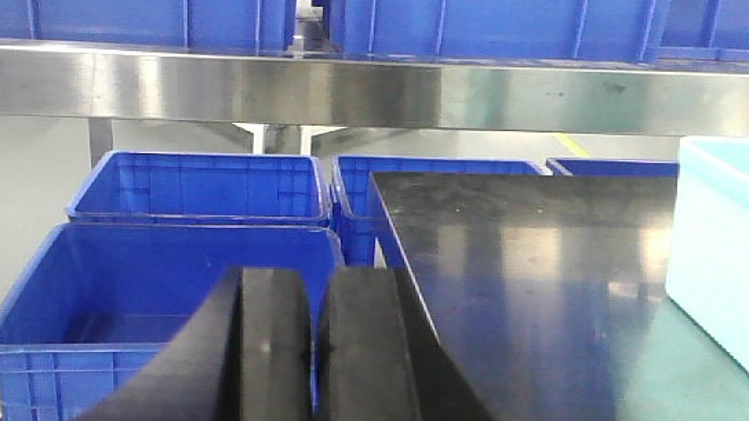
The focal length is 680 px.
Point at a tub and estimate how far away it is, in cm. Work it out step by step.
Position in the image: (715, 233)
Endpoints: (706, 137), (706, 333)
Apparent size = 333 - 137 = 196 px
Actual size: about 11.7 cm
Distance from the camera = focal length * actual size / apparent size = 680 * 11.7 / 196 = 40.6 cm
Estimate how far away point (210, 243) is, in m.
1.027
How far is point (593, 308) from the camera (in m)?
0.410
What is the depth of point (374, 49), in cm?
63.9
